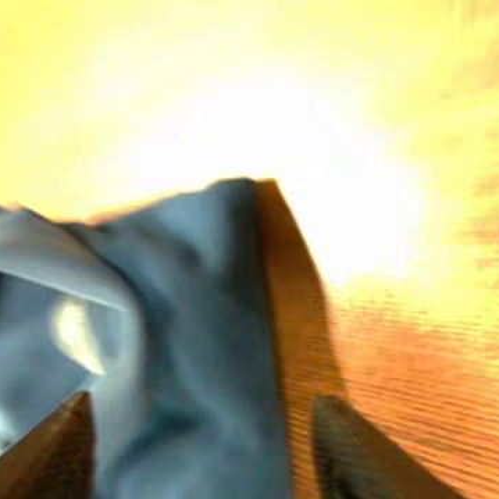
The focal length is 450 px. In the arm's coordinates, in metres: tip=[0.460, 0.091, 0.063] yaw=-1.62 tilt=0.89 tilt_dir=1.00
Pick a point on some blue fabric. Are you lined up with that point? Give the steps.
Blue fabric: pixel (157, 268)
Where the gripper would land if lowered vertically: (380, 353)
Offset right in the image: about -0.063 m
Offset up in the image: about 0.026 m
Image right, in the arm's axes = (cos(yaw), sin(yaw)) = (cos(-1.62), sin(-1.62)) = (-0.049, -0.999)
Image up, in the arm's axes = (-sin(yaw), cos(yaw)) = (0.999, -0.049)
Move = offset right * image right + offset up * image up = -0.063 * (-0.049, -0.999) + 0.026 * (0.999, -0.049) = (0.029, 0.062) m
New position = tip + move = (0.460, 0.091) + (0.029, 0.062) = (0.489, 0.153) m
Distance to move = sqrt(0.029^2 + 0.062^2) = 0.068 m
Lined up (within 0.02 m)? 0.068 >= 0.02, so no
